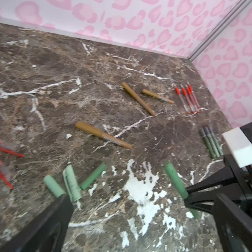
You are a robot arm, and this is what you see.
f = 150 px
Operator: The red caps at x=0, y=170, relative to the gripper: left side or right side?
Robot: left
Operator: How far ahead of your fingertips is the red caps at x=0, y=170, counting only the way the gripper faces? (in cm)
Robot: 11.3
